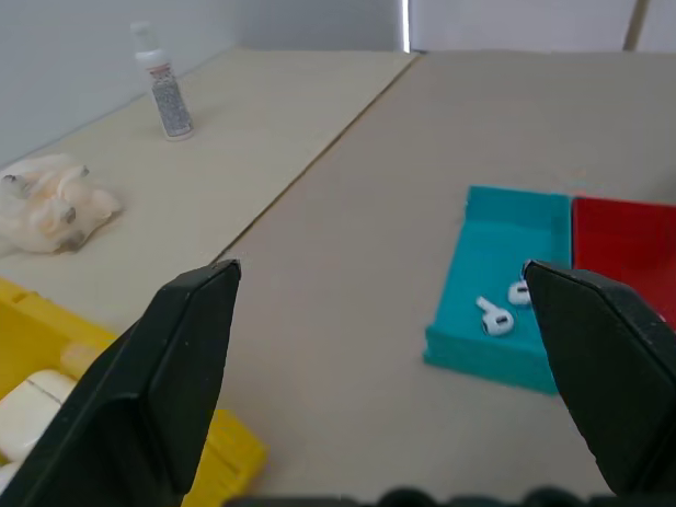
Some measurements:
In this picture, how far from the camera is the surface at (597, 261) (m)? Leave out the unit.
0.293
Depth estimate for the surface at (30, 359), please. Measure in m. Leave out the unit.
0.237
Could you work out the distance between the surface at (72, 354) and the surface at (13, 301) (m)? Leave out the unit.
0.048
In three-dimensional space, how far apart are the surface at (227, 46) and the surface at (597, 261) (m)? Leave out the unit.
0.784
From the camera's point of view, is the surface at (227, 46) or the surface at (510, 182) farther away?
surface at (227, 46)
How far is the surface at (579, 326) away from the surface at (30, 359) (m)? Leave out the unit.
0.271
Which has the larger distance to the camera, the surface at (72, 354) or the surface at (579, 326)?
surface at (72, 354)
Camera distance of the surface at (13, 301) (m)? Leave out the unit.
0.219
